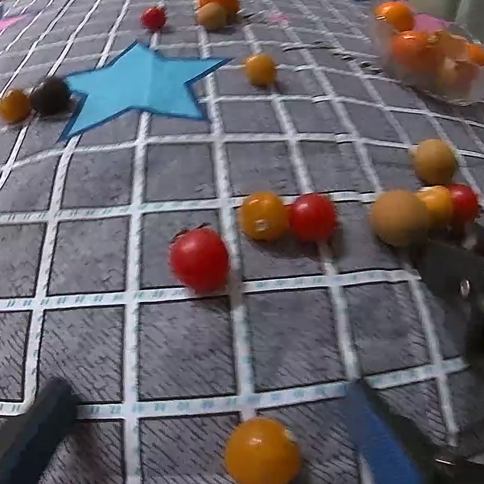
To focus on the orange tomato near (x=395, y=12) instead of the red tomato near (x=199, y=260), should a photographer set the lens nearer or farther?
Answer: Farther
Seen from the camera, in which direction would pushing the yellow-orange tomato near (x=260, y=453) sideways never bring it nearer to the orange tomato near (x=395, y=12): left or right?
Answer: Left
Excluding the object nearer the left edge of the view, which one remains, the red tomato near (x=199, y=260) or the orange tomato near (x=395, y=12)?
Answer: The orange tomato
